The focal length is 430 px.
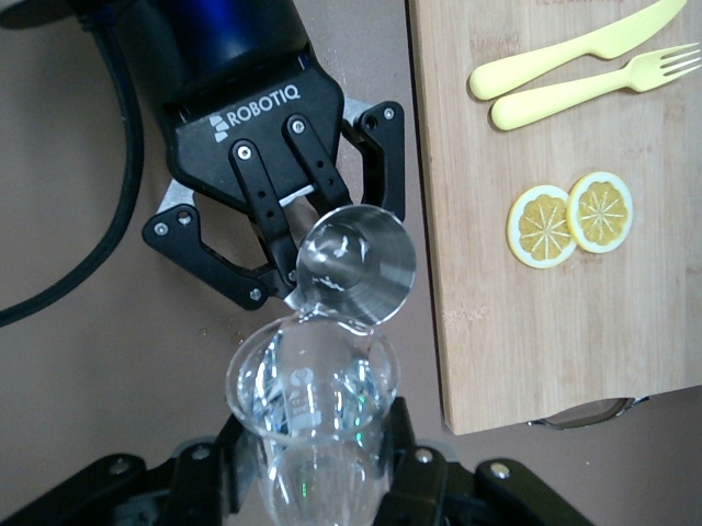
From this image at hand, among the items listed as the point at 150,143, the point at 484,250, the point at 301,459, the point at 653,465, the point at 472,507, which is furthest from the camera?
the point at 653,465

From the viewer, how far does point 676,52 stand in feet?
0.98

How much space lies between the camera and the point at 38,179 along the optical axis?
25.9cm

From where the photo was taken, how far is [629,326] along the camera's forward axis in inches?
12.82

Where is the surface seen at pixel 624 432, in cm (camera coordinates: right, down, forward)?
(23.0, 14.2, 35.7)

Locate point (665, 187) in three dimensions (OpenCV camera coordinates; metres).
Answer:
(0.235, -0.058, 0.317)

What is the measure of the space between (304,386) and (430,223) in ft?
0.57

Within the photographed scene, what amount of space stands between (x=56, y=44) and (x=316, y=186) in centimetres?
21.4

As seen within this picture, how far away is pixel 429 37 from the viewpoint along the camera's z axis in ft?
0.89

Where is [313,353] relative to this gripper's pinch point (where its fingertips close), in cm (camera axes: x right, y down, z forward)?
(-0.5, -2.5, 0.3)

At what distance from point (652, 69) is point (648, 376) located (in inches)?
9.11

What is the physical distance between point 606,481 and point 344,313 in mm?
333

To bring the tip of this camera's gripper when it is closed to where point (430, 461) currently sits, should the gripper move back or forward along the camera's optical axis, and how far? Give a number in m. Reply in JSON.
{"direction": "back", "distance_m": 0.051}

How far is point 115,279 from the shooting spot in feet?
0.90

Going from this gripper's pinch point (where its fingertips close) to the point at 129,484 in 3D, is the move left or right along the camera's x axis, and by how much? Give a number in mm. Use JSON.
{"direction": "left", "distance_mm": 44}

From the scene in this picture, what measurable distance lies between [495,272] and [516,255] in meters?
0.02

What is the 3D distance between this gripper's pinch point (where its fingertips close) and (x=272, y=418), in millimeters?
26

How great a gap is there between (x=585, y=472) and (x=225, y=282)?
0.35 meters

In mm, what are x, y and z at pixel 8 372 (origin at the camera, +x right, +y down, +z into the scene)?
(-221, 69, 269)

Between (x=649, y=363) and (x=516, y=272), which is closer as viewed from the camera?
(x=516, y=272)

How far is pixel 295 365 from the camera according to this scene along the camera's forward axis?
0.16 m

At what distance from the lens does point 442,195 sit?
287 mm

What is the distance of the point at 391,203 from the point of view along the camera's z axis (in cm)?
17.7

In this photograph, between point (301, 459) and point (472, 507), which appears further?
point (301, 459)

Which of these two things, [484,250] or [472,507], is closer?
[472,507]

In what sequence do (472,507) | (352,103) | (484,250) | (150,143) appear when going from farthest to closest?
(484,250), (150,143), (352,103), (472,507)

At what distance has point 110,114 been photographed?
0.26 meters
